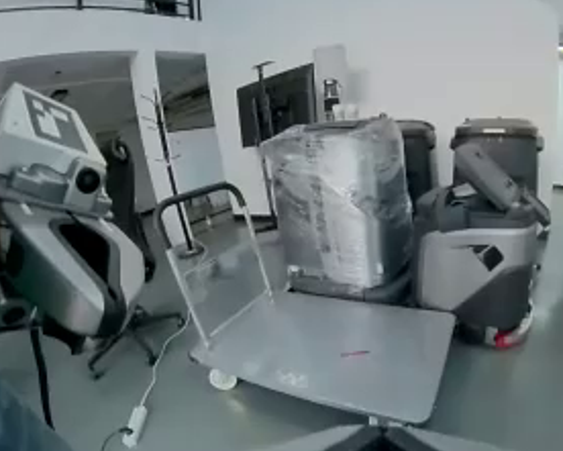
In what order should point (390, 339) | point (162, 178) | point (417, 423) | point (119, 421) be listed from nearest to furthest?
point (417, 423), point (390, 339), point (119, 421), point (162, 178)

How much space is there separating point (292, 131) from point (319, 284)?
2.735 ft

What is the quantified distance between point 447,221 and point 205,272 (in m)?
1.083

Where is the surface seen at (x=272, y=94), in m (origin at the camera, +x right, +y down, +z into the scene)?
(-0.134, -1.316, 3.171)

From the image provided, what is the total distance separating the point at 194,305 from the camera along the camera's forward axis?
4.533 feet

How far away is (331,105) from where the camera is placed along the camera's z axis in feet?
5.774

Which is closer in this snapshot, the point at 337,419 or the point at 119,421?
the point at 337,419

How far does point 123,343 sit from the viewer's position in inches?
78.76

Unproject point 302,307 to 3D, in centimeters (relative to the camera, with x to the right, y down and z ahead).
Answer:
(10.1, 42.4, 159.5)

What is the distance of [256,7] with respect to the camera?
3.440 metres

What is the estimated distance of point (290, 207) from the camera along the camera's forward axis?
1728mm

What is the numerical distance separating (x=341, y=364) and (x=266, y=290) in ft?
2.558

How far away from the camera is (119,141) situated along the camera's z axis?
1804 mm

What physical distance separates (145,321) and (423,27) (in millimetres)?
3148

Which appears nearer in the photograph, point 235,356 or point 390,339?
point 390,339

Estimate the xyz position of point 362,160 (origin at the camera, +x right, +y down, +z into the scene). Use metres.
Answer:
(0.369, -0.319, 1.444)

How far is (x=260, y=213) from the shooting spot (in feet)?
14.222

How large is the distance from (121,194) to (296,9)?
2659 mm

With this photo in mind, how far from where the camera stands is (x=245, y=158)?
4200 millimetres

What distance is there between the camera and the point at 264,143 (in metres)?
1.777

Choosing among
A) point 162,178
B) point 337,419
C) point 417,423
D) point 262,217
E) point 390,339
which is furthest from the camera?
point 262,217

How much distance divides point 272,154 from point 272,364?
1.073m

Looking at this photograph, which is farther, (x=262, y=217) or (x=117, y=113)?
(x=117, y=113)
